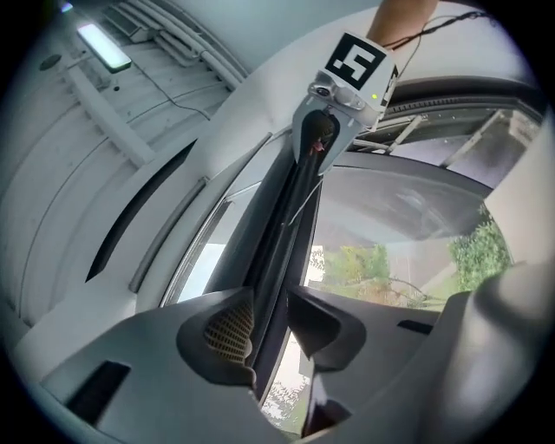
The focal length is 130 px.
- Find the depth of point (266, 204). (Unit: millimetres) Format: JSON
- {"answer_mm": 210}
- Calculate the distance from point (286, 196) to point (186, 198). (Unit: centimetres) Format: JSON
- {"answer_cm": 75}
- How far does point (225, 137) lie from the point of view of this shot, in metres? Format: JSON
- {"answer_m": 0.51}
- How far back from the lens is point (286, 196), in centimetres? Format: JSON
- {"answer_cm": 22}
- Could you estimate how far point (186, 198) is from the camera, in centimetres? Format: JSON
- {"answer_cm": 70}
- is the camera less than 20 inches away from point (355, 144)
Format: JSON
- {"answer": true}
